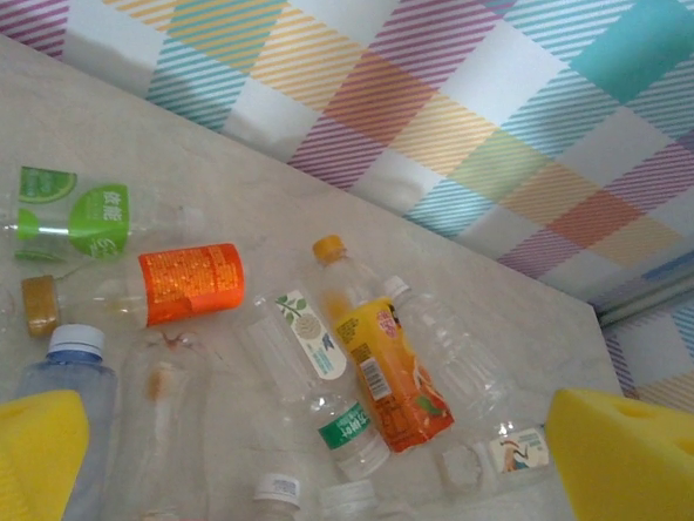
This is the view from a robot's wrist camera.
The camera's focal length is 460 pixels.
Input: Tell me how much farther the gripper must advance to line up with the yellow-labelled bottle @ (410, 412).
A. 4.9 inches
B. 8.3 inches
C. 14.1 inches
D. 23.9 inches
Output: B.
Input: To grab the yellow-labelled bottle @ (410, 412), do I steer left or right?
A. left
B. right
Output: B.
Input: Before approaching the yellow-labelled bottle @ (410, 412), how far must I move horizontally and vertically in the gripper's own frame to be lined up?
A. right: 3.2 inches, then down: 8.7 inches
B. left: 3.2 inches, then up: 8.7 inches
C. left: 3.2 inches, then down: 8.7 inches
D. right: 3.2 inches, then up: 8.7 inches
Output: A.
